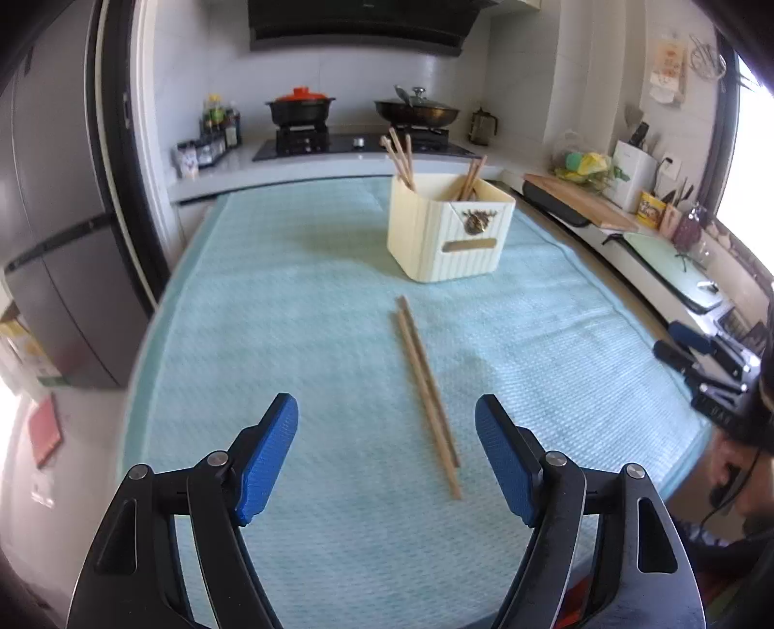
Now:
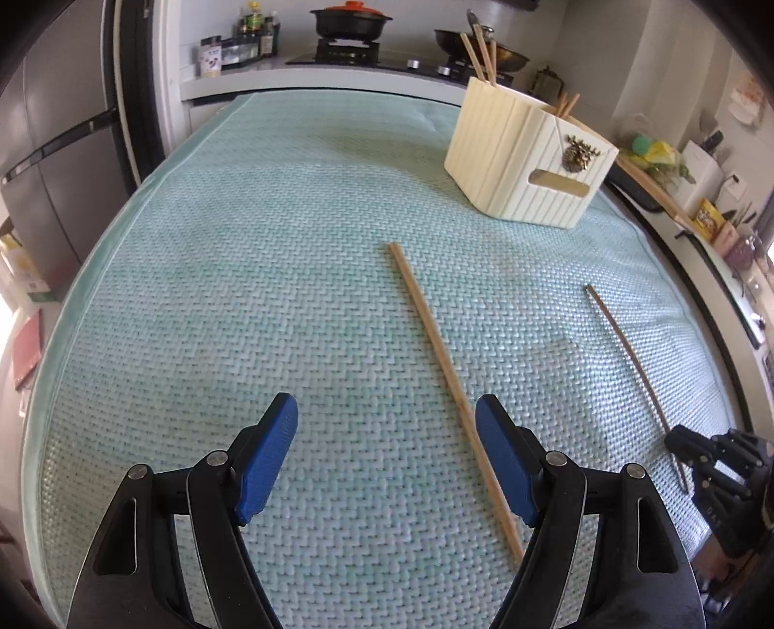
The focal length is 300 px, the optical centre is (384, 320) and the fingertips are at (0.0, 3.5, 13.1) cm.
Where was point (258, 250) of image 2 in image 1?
[271, 337]
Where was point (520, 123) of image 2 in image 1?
[425, 214]
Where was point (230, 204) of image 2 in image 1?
[242, 305]
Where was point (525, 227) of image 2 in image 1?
[450, 283]
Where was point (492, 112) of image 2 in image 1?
[407, 209]
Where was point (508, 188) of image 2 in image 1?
[428, 261]
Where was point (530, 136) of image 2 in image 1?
[434, 222]
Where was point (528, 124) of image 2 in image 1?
[431, 214]
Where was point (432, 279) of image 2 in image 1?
[381, 339]
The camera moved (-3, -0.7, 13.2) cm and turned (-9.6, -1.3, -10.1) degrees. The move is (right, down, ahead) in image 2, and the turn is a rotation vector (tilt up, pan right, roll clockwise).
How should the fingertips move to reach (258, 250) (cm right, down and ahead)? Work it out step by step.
Same point in image 1: (271, 337)
Lens distortion: small
Corrected for the turn = (271, 337) rotated by (9.6, 1.3, 10.1) degrees = (281, 267)
Shift in x = 281 - 258 = 23 px
Pixels from centre = 281 - 384 = -103 px
Depth = (focal length * move right - pixels from centre * move ahead) / shift = (300 * (-3) - (-103) * 13.2) / 23 = (-900 - (-1359.6)) / 23 = 459.6 / 23 = 20.0 cm
Right of the camera ~ -9.1 cm
Down from the camera ~ -5.1 cm
Offset = (right, down, depth) - fingertips = (-9.1, -5.1, 20.0) - (0.0, 3.5, 13.1) = (-9.1, -8.6, 6.9) cm
Is that point where the fingertips would close? no
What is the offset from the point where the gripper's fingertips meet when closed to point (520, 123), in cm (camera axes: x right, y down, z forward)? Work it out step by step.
Same point in image 1: (425, 214)
Lens distortion: too large to triangulate
Estimated depth ~ 19.5 cm
Right of the camera ~ 11.7 cm
Down from the camera ~ -16.9 cm
Offset = (right, down, depth) - fingertips = (11.7, -16.9, 19.5) - (0.0, 3.5, 13.1) = (11.7, -20.4, 6.4) cm
Is that point where the fingertips would close? no
